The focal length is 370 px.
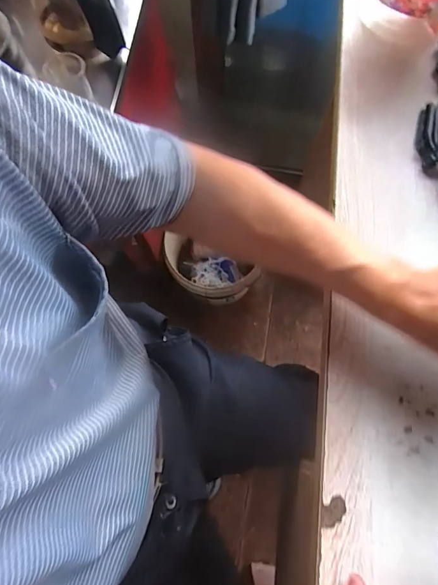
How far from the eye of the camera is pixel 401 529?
323 millimetres

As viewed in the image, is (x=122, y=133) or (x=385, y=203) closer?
(x=122, y=133)

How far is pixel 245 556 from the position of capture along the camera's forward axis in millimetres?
1015

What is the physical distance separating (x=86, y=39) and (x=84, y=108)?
0.362 meters

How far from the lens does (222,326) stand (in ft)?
3.740

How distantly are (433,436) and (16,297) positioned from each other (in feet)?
1.174

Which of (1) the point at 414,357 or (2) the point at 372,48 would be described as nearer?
(1) the point at 414,357

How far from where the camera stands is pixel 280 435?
1.681 feet

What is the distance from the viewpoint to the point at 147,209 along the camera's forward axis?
298 millimetres

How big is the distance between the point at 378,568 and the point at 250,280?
67.3cm

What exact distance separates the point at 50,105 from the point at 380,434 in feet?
1.211

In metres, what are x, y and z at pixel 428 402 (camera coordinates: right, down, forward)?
(0.198, 0.100, 0.346)

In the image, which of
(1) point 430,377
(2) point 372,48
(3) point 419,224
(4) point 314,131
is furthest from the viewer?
(4) point 314,131

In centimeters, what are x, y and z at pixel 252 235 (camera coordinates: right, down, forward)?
(3.1, -5.3, 32.3)

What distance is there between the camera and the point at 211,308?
1166 millimetres

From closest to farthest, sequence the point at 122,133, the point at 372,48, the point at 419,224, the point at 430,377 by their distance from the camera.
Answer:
the point at 122,133 < the point at 430,377 < the point at 419,224 < the point at 372,48

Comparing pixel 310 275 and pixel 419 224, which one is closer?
pixel 310 275

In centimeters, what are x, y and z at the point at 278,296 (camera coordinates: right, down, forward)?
(19.4, 0.2, 115.9)

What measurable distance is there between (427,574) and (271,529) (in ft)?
2.764

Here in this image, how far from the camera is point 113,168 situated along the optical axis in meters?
0.261

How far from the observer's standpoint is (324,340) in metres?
0.358

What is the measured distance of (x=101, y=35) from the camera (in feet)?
1.627

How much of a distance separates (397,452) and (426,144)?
326 millimetres
